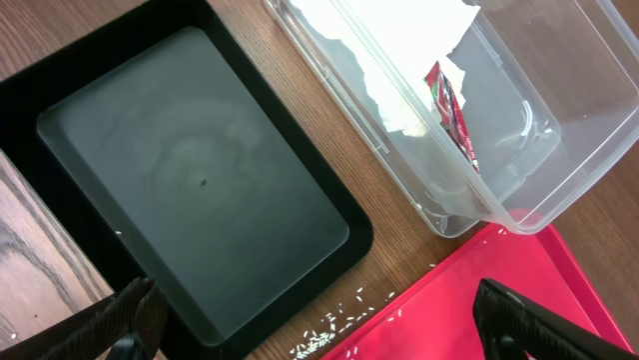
Q: Which edge of the image, right or left, is the red wrapper closer to than the gripper is?
[a] left
[b] right
A: [b] right
Q: Which gripper side, left or right, should face the red wrapper for a sideways push, as the camera sees it?
[a] right
[b] left
A: [a] right
